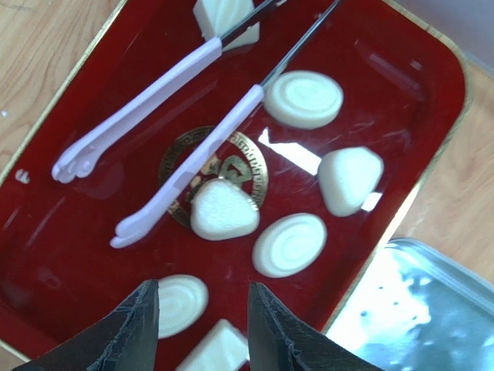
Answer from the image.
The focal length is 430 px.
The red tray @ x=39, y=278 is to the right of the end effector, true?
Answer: No
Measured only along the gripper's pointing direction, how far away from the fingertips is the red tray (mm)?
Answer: Roughly 41 mm
